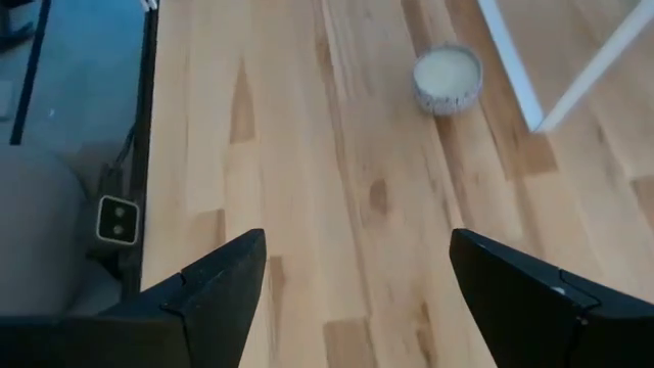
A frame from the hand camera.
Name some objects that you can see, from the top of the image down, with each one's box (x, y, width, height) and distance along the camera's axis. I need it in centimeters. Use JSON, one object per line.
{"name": "white frame", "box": [478, 0, 176, 132], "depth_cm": 16.4}
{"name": "black power outlet", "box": [96, 195, 43, 50], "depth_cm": 32.1}

